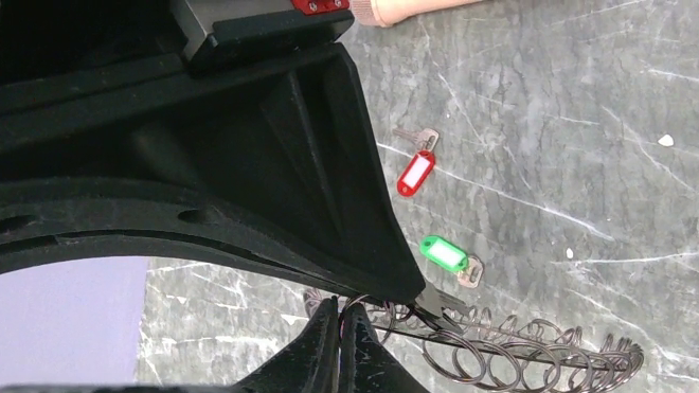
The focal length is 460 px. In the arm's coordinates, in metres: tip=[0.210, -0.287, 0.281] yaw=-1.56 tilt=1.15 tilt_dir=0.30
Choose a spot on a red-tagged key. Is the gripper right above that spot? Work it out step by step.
Red-tagged key: pixel (416, 173)
Where the gripper would land: (536, 330)
Gap right in the image: about -0.102 m
Gap up in the image: about 0.151 m
Image right, in the arm's axes = (cos(yaw), sin(yaw)) = (cos(-1.56), sin(-1.56)) = (0.011, -1.000)
Image up, in the arm's axes = (-sin(yaw), cos(yaw)) = (1.000, 0.011)
Move = gap right * image right + gap up * image up = -0.102 * (0.011, -1.000) + 0.151 * (1.000, 0.011) = (0.150, 0.104) m
Goal = tip + move = (0.210, -0.287) + (0.150, 0.104) = (0.360, -0.183) m
Distance to move = sqrt(0.150^2 + 0.104^2) = 0.183 m
Lined up (within 0.02 m)? 0.183 >= 0.02, so no
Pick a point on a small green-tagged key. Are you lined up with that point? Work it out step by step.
Small green-tagged key: pixel (444, 254)
Where the gripper would land: (536, 330)
Gap right in the image: about -0.075 m
Gap up in the image: about 0.068 m
Image right, in the arm's axes = (cos(yaw), sin(yaw)) = (cos(-1.56), sin(-1.56)) = (0.011, -1.000)
Image up, in the arm's axes = (-sin(yaw), cos(yaw)) = (1.000, 0.011)
Move = gap right * image right + gap up * image up = -0.075 * (0.011, -1.000) + 0.068 * (1.000, 0.011) = (0.067, 0.076) m
Goal = tip + move = (0.210, -0.287) + (0.067, 0.076) = (0.277, -0.211) m
Distance to move = sqrt(0.067^2 + 0.076^2) = 0.101 m
Lined up (within 0.02 m)? 0.101 >= 0.02, so no
